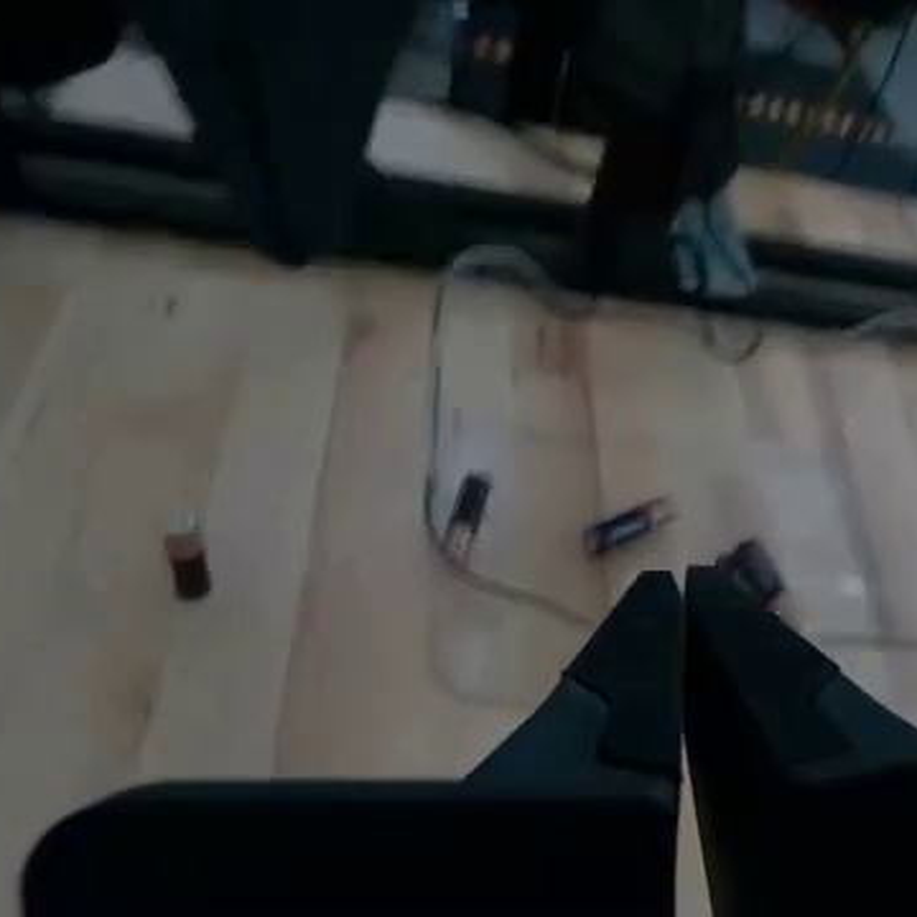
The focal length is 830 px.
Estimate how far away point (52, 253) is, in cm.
43.6
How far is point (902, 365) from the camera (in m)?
0.55
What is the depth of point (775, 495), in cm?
45.2
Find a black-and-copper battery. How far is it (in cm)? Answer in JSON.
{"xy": [612, 533], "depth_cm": 39.7}
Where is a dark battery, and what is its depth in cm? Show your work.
Position in the image: (464, 520)
Edges: (454, 558), (479, 475)
Span in the image = √((479 - 454)² + (558 - 475)²) = 87 px
True span ≈ 4.2 cm
Depth = focal length × true span / span in the image = 830 × 4.2 / 87 = 40.1 cm
